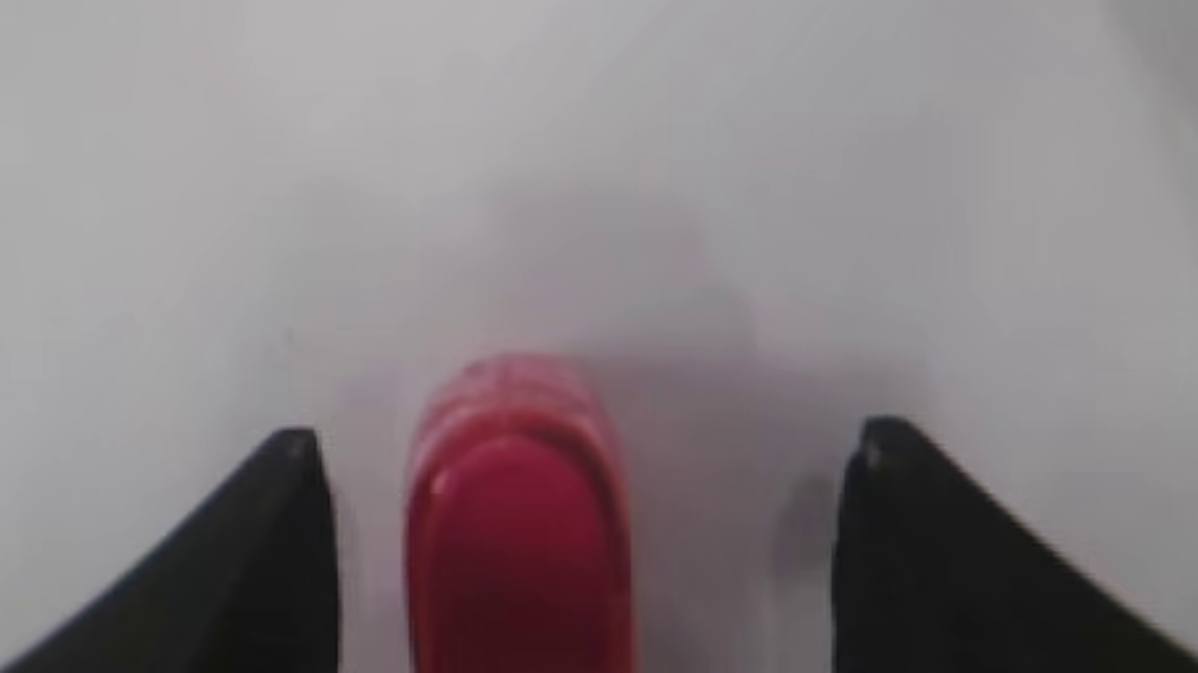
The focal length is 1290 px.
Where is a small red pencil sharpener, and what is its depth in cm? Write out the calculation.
Pixel: (521, 610)
Edges: (407, 584), (629, 576)
Size in the image = √((629 − 407)² + (584 − 576)²) = 222 px
Real size ≈ 1.9 cm
Distance = focal length × real size ÷ size in the image = 1290 × 1.9 ÷ 222 = 11.0 cm
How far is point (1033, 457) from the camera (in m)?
0.15
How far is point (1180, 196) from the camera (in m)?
0.15
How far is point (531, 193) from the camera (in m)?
0.15
